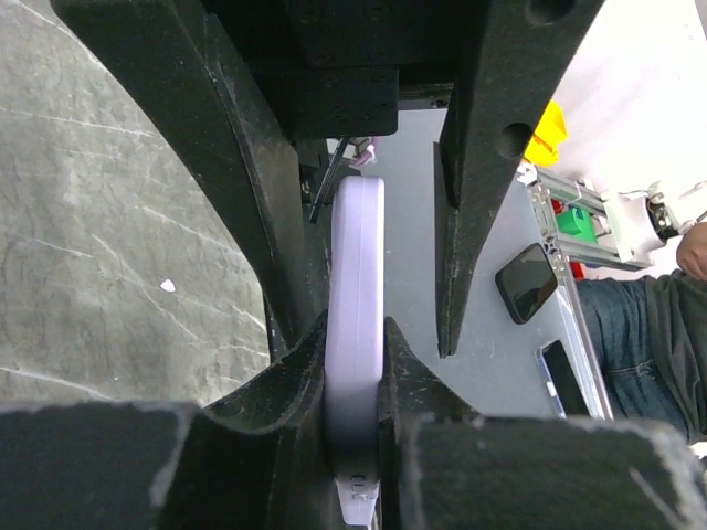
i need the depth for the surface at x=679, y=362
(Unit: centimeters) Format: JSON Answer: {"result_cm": 91}
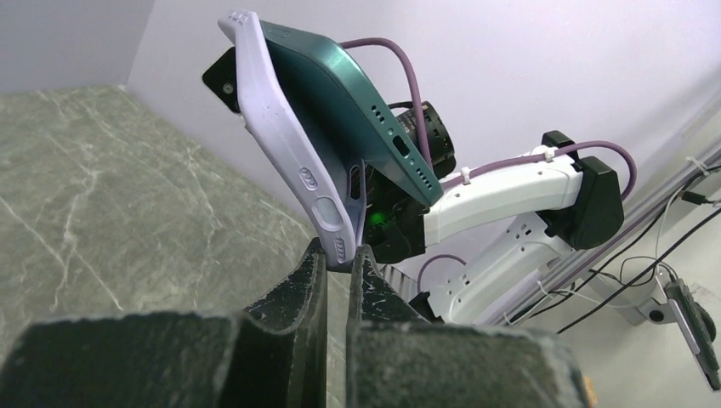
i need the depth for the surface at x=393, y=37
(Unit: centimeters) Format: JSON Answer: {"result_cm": 68}
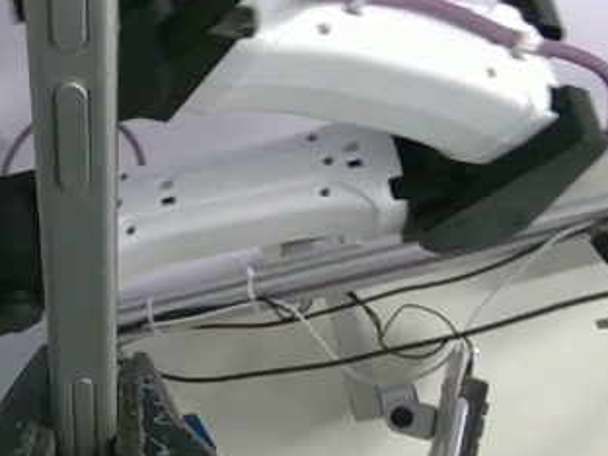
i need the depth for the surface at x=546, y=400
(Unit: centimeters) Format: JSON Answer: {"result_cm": 122}
